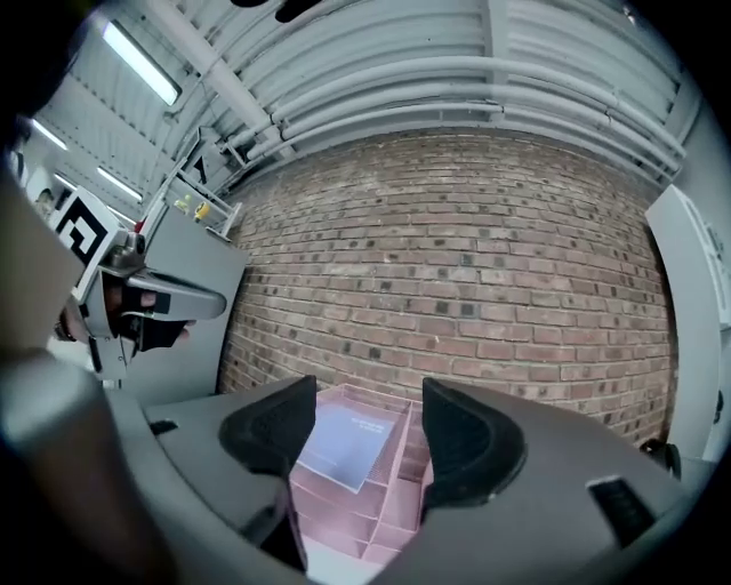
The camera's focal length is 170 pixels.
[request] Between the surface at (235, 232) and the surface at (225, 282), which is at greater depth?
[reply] The surface at (235, 232)
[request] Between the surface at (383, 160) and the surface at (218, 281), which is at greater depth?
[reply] The surface at (383, 160)
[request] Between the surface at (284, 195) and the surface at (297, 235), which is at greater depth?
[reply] The surface at (284, 195)
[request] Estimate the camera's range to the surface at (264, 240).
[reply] 969 millimeters
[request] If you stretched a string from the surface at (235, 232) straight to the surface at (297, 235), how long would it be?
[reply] 797 millimeters
